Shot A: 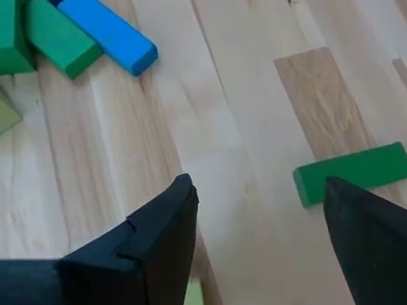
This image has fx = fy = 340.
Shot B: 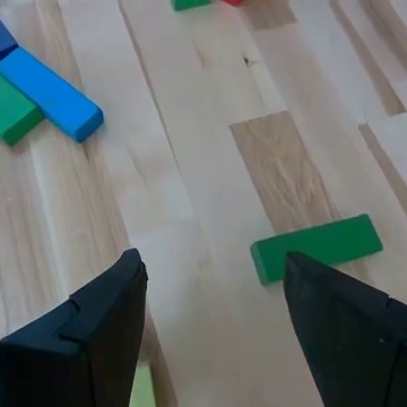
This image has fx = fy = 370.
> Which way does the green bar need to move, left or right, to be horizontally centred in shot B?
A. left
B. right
A. left
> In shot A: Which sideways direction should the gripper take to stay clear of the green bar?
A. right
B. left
B. left
